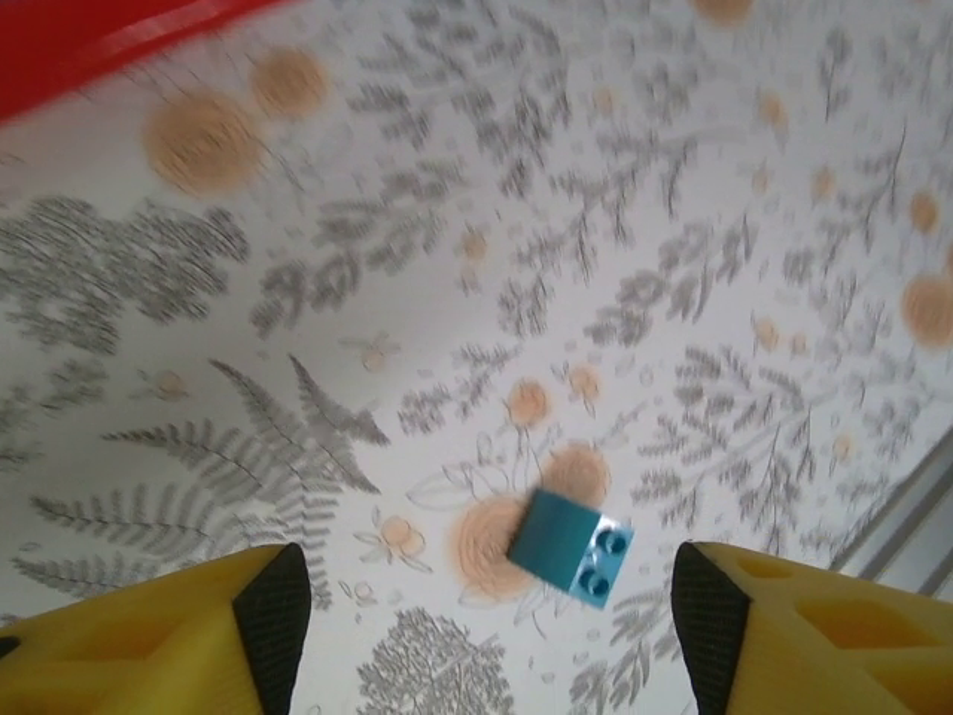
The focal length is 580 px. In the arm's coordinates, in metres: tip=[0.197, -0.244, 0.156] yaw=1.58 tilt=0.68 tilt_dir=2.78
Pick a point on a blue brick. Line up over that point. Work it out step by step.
Blue brick: at (568, 544)
Going straight down, the gripper lands at: (393, 509)
Error right in the picture ≈ 0.062 m
Error up in the picture ≈ -0.014 m
Picture right, in the arm's axes = (cos(yaw), sin(yaw)) = (cos(1.58), sin(1.58)) = (-0.009, 1.000)
Picture up, in the arm's axes = (-sin(yaw), cos(yaw)) = (-1.000, -0.009)
Move = error right × picture right + error up × picture up = 0.062 × (-0.009, 1.000) + (-0.014) × (-1.000, -0.009) = (0.013, 0.062) m
New position = tip + move = (0.197, -0.244) + (0.013, 0.062) = (0.210, -0.182) m
Length of the move = √(0.013² + 0.062²) = 0.063 m
Lined up already (within 0.02 m)? 0.063 ≥ 0.02, so no
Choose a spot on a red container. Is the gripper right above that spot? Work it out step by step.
Red container: at (57, 43)
Going straight down, the gripper lands at: (393, 509)
Error right in the picture ≈ -0.110 m
Error up in the picture ≈ 0.146 m
Picture right, in the arm's axes = (cos(yaw), sin(yaw)) = (cos(1.58), sin(1.58)) = (-0.009, 1.000)
Picture up, in the arm's axes = (-sin(yaw), cos(yaw)) = (-1.000, -0.009)
Move = error right × picture right + error up × picture up = -0.110 × (-0.009, 1.000) + 0.146 × (-1.000, -0.009) = (-0.145, -0.111) m
New position = tip + move = (0.197, -0.244) + (-0.145, -0.111) = (0.052, -0.355) m
Length of the move = √((-0.145)² + (-0.111)²) = 0.183 m
Lined up (within 0.02 m)? 0.183 ≥ 0.02, so no
